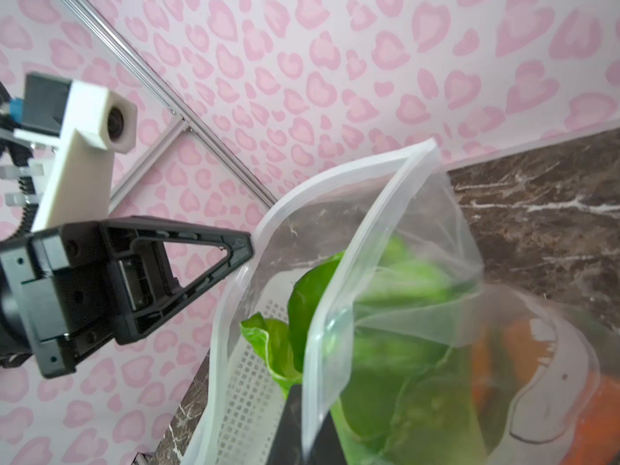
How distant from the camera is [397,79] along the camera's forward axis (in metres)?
0.532

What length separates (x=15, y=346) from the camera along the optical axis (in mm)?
159

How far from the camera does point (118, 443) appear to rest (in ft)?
2.184

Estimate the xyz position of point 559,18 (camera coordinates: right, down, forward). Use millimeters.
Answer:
(326, -262, 388)

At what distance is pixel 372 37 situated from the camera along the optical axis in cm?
49.9

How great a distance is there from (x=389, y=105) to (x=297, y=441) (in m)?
0.603

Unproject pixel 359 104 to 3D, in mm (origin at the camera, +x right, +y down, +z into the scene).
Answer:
(101, -247, 602)

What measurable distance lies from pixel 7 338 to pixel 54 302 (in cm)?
5.7

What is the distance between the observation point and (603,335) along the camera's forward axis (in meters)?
0.293

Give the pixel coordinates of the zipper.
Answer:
(296, 200)

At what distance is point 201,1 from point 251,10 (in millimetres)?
116

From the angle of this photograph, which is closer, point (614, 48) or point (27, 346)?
point (27, 346)

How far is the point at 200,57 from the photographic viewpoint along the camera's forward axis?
2.233 ft

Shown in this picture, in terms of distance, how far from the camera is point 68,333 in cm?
13.5

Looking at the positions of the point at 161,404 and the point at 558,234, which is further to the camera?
the point at 161,404

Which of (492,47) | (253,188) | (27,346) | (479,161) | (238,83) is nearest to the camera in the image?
(27,346)

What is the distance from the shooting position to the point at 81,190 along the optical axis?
6.68 inches

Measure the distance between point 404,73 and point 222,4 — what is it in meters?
0.373
